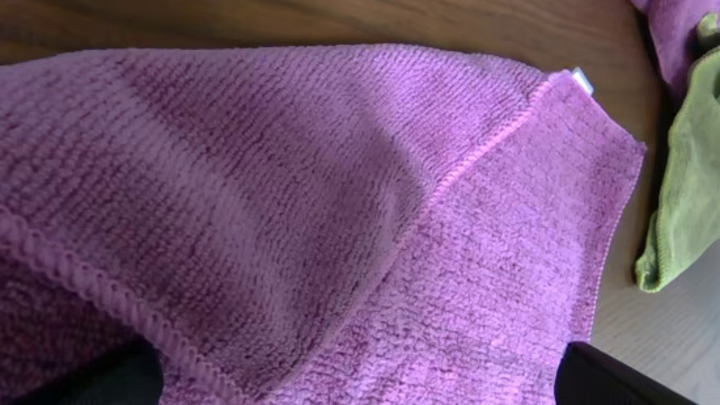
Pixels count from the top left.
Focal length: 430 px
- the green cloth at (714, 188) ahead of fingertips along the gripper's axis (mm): 226
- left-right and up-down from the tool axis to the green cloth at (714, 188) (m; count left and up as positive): [-0.274, -0.052]
